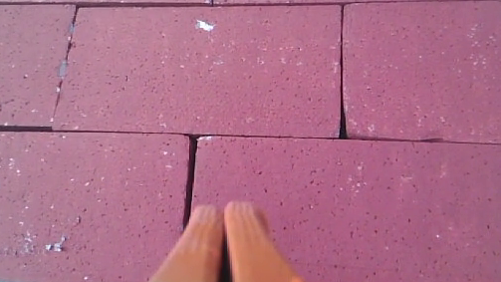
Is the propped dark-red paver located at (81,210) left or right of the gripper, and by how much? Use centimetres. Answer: Maybe 11.3 cm to the left.
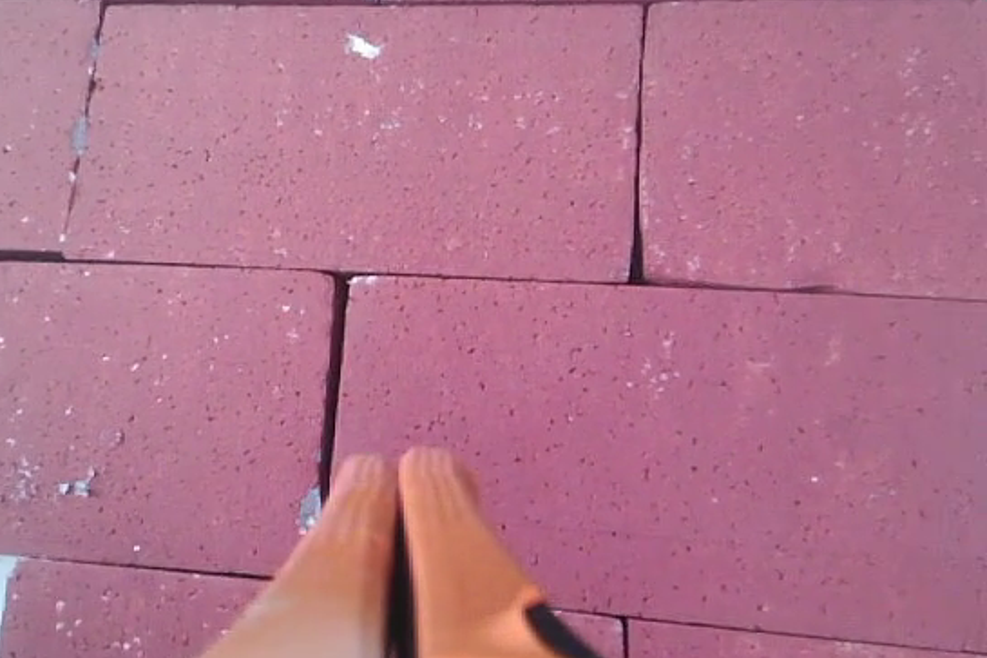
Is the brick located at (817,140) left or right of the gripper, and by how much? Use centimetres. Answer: Maybe 16.1 cm to the right.
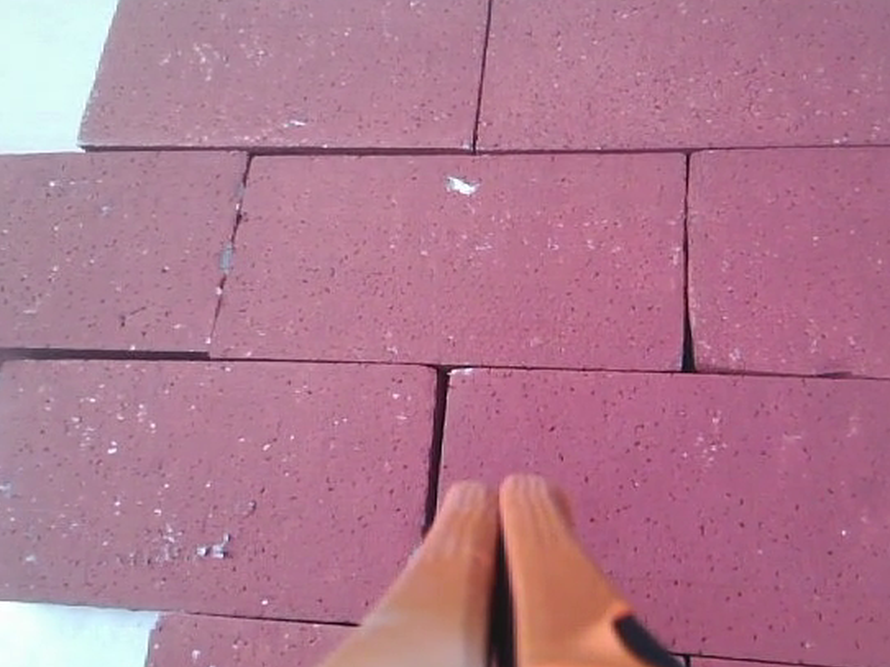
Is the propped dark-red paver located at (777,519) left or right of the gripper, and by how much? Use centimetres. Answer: Maybe 11.9 cm to the right.
